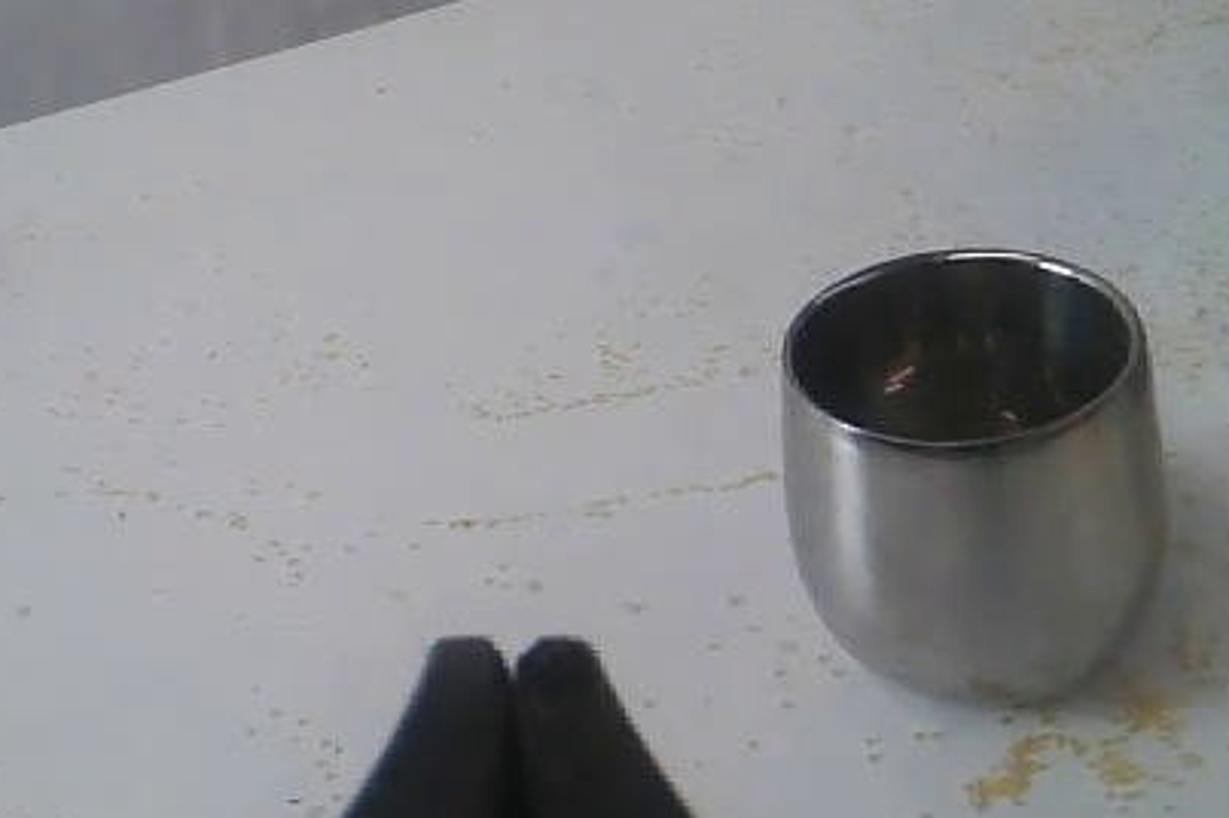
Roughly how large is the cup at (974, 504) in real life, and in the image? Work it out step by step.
True size: about 9.1 cm
Edges: (974, 251), (974, 700)
Size in the image = 700 - 251 = 449 px
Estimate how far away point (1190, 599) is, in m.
0.324
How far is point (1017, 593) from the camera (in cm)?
28.6
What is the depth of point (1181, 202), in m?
0.443
